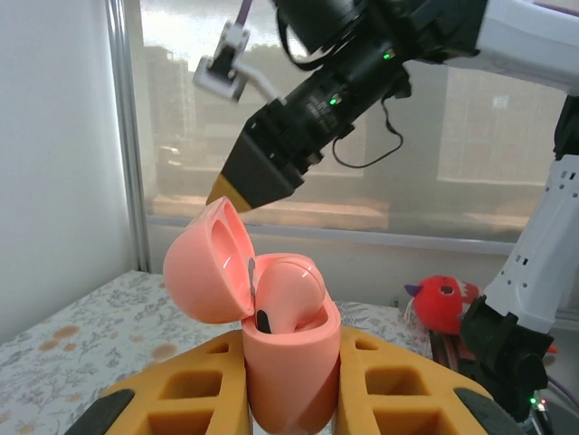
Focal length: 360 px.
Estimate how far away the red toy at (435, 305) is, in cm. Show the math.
Real span: about 10.2 cm
Endpoints: (427, 329), (446, 276)
Span in the image = sqrt((446 - 427)^2 + (329 - 276)^2) = 56 px
Distance from the camera = focal length * real span / span in the image = 360 * 10.2 / 56 = 65.6 cm
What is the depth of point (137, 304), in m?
0.734
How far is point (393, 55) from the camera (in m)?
0.272
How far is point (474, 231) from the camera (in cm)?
76.1
